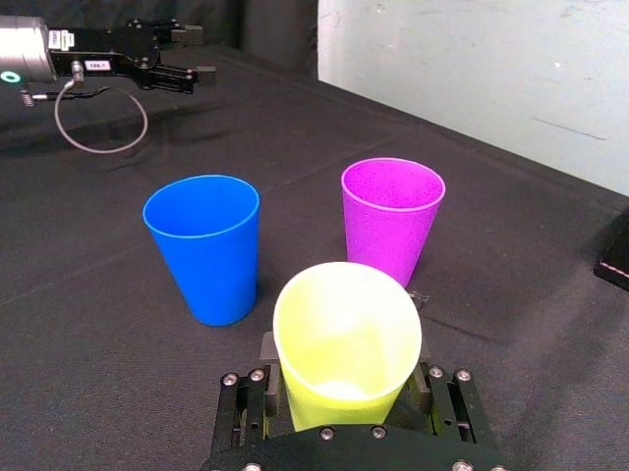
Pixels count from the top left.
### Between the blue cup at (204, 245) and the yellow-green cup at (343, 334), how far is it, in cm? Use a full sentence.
The actual distance between the yellow-green cup at (343, 334) and the blue cup at (204, 245) is close to 8.2 cm.

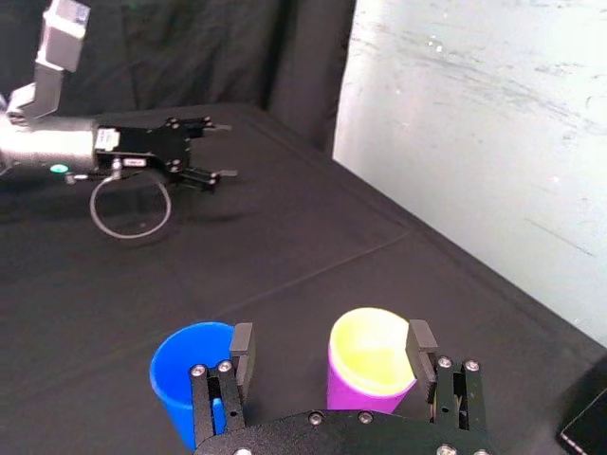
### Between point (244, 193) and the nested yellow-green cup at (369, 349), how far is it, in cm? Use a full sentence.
The actual distance between the nested yellow-green cup at (369, 349) and point (244, 193) is close to 36.7 cm.

